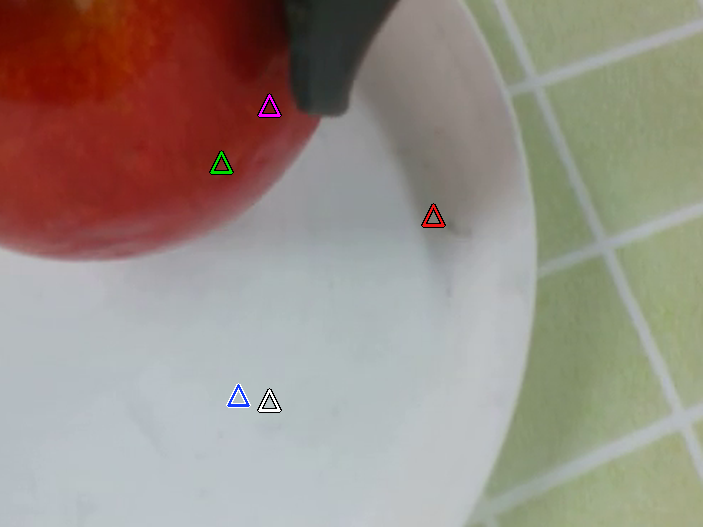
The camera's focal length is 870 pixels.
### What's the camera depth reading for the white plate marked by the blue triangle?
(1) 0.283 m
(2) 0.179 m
2

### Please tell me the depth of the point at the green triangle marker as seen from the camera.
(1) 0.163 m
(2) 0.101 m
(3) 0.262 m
2

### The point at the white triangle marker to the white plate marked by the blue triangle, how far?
0.006 m

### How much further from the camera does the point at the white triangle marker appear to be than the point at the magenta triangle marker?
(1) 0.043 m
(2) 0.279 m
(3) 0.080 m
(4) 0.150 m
3

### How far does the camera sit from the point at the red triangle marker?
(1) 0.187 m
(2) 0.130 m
1

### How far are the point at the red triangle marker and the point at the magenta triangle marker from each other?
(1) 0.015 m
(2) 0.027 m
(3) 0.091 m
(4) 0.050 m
3

